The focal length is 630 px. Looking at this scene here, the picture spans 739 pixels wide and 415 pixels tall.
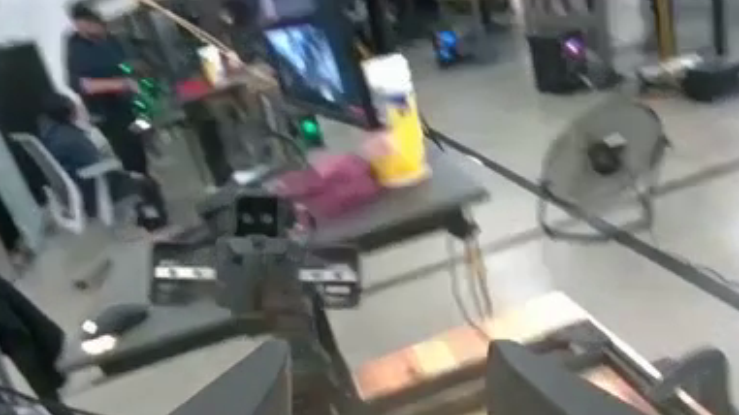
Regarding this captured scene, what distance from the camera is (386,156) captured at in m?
1.128

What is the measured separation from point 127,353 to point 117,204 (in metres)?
3.050

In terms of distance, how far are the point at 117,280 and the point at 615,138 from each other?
225.4cm

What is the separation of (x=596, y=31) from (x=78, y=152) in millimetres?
3887

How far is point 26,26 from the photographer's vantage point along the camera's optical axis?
4.940 meters

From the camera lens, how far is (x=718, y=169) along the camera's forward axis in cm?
322.1

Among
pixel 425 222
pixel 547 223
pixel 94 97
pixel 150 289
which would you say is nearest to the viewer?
pixel 150 289

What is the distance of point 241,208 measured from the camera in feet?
1.898

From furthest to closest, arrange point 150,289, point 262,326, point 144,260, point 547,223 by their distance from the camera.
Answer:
point 547,223
point 144,260
point 262,326
point 150,289

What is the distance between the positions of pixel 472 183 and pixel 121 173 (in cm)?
320.8

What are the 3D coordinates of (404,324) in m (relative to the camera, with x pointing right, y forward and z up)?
(0.139, 2.581, -0.487)

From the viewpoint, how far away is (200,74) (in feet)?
12.336

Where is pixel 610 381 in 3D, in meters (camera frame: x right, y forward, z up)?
(0.284, 0.747, -0.207)

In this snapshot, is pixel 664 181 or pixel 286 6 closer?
pixel 286 6

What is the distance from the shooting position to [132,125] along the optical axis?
12.964ft

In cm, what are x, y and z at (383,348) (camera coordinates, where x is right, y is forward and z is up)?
(5.0, 246.6, -55.9)

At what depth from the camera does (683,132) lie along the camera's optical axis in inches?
149.85

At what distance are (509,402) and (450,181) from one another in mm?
1027

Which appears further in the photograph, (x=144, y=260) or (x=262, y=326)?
(x=144, y=260)

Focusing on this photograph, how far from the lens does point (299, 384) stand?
69.6 centimetres

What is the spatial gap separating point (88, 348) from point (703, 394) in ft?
3.026

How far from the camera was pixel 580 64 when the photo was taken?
5.075 metres

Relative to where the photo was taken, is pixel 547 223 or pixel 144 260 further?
pixel 547 223
